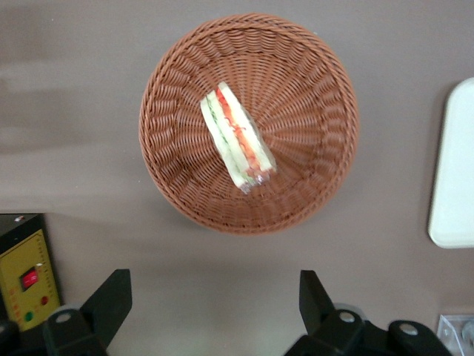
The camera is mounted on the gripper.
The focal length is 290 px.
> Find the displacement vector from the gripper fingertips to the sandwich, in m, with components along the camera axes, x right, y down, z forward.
(0.010, -0.105, 0.179)
